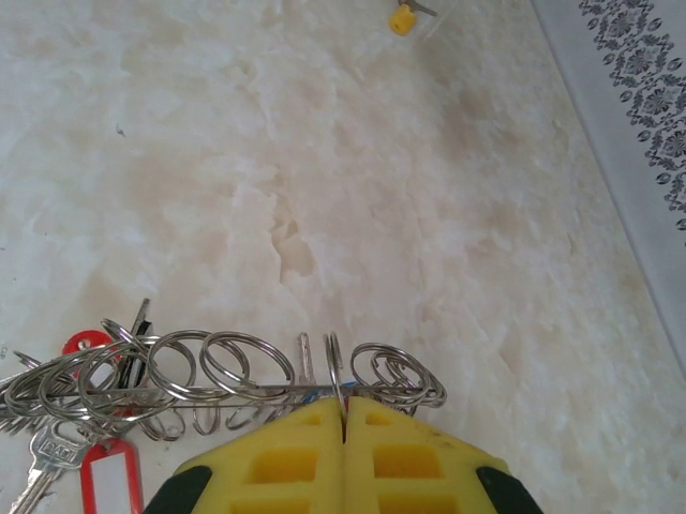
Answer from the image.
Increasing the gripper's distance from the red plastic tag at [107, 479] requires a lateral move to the right.
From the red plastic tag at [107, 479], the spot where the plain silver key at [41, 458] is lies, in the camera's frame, 2.5 cm left, 1.3 cm up and 0.8 cm back.
